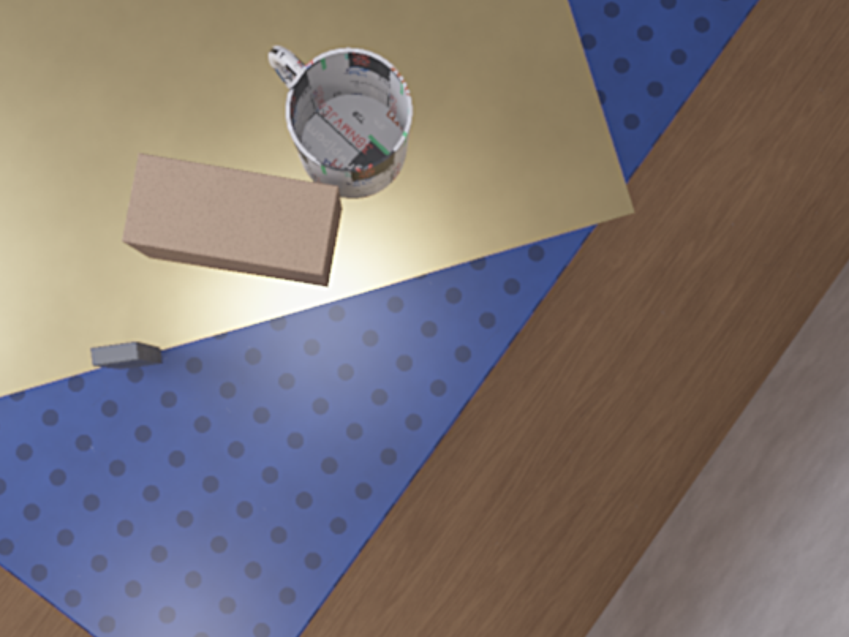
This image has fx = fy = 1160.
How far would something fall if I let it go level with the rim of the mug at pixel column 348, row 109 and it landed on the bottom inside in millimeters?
99

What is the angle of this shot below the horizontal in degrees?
85

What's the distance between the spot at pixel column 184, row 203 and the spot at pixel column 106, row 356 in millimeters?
108

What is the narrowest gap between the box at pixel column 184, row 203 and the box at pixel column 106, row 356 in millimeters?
60

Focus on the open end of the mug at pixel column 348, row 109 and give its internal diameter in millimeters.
74

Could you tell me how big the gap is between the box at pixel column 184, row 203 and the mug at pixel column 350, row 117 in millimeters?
7

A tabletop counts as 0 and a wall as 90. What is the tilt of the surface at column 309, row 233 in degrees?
0

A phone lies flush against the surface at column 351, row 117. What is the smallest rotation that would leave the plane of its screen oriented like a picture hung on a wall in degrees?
90

